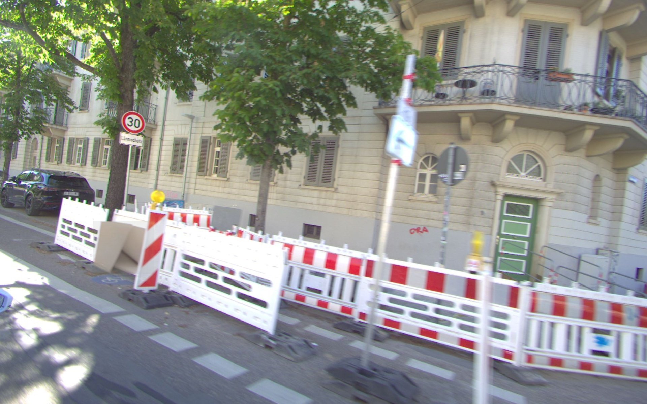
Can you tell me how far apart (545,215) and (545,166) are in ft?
4.34

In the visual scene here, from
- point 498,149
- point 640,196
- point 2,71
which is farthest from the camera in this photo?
point 2,71

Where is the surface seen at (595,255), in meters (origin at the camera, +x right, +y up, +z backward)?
(7.75, -1.22, -9.53)

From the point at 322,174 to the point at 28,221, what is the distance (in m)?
9.70

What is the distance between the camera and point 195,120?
14.9 meters

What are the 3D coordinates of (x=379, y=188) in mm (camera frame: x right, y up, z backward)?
(1687, 693, -10359)

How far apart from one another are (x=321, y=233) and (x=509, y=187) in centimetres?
573

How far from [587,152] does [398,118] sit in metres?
9.27

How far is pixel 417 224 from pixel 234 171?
301 inches

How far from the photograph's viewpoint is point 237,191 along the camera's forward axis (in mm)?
13437

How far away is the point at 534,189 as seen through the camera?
8.91m

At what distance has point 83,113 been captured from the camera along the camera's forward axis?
21.0 metres

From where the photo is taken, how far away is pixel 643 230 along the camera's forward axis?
37.1 feet

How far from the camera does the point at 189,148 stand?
1496cm

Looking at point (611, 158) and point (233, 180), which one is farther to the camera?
point (233, 180)

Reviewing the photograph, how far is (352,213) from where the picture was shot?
10.7 metres

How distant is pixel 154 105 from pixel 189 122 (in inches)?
138

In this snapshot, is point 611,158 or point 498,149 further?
point 611,158

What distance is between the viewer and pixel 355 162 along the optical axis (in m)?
10.8

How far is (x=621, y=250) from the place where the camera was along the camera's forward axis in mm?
10465

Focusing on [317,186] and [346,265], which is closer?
[346,265]

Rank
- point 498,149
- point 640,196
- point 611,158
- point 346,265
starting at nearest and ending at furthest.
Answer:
1. point 346,265
2. point 498,149
3. point 611,158
4. point 640,196

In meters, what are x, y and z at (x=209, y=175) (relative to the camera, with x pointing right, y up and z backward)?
(-5.00, 1.49, -14.43)
